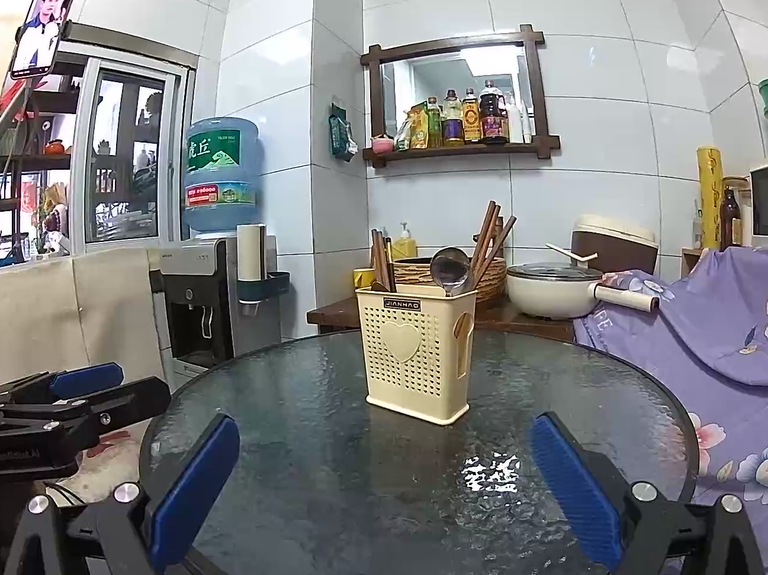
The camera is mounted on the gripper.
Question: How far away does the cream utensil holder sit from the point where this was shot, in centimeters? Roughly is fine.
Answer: 42 centimeters

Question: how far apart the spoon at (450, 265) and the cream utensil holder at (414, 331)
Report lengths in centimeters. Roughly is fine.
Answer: 9 centimeters

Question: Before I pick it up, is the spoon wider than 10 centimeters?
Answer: No

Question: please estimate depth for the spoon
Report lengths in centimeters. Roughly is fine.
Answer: 41 centimeters

